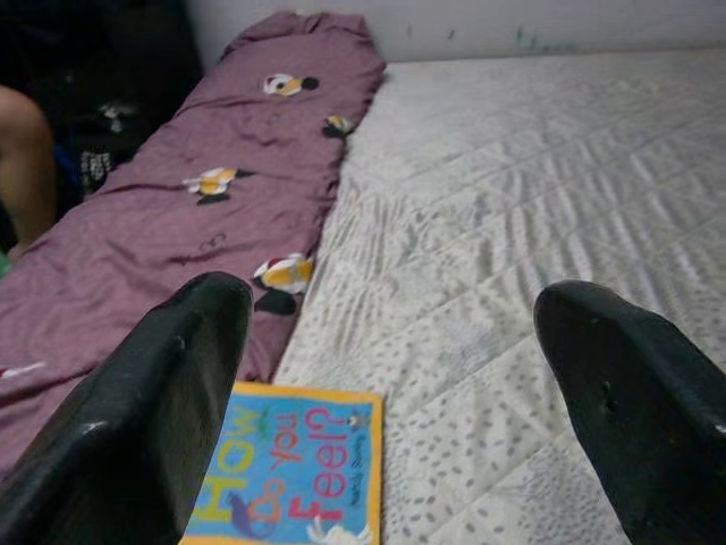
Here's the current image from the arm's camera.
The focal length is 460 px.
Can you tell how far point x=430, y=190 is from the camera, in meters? 0.768m
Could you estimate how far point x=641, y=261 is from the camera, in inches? 22.9in
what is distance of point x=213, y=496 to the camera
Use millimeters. 381mm
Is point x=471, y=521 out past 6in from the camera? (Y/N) Y
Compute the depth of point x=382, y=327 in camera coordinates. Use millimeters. 541mm
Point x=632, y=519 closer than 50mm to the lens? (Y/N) N
